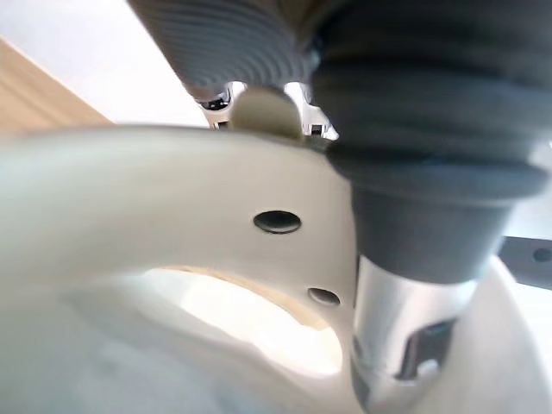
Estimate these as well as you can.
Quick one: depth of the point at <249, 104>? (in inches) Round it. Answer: roughly 3 inches
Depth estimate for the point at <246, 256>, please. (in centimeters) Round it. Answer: roughly 9 centimeters
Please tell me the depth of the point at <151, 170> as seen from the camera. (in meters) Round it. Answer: roughly 0.06 meters
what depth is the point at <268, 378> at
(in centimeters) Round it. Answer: roughly 12 centimeters
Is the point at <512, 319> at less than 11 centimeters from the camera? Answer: yes
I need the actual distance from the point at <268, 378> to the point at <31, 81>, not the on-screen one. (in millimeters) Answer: roughly 168 millimeters
